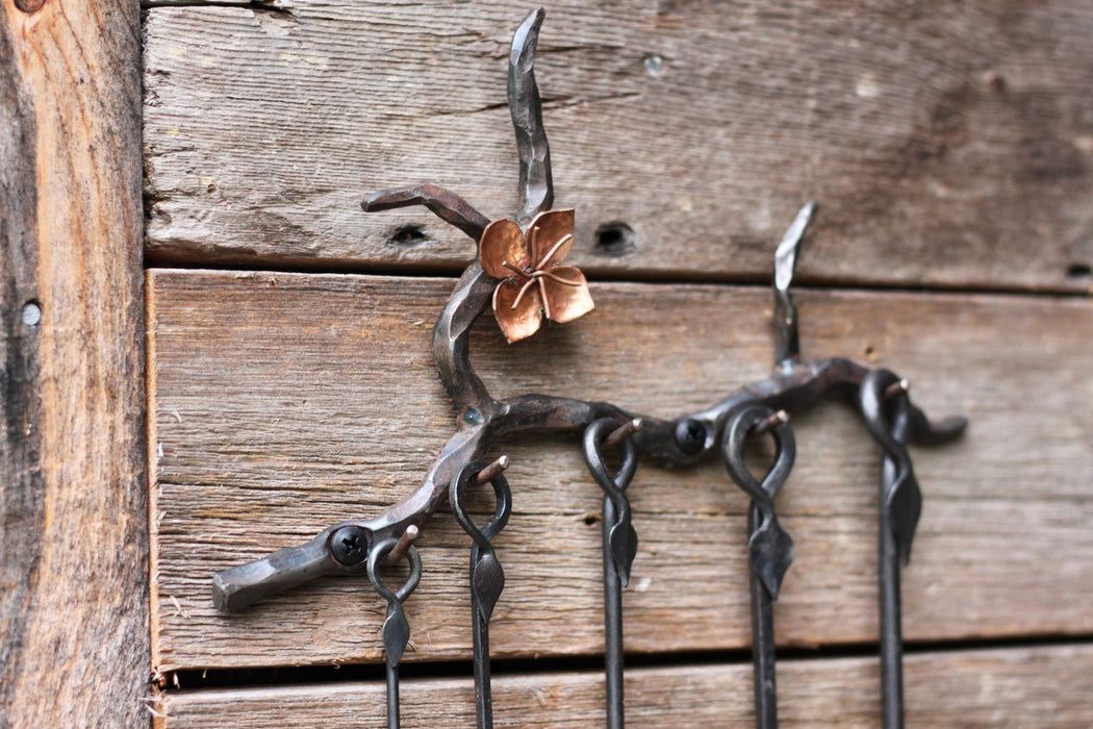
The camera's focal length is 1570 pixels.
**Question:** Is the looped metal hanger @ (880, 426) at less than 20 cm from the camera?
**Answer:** No

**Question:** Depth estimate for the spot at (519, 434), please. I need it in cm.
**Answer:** 49.0

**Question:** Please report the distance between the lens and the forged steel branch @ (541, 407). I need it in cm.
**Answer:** 48.3

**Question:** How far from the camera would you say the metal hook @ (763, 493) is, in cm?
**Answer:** 49.9

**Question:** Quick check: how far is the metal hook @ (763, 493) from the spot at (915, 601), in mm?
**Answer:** 80

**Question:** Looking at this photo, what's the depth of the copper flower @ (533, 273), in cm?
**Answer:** 47.2

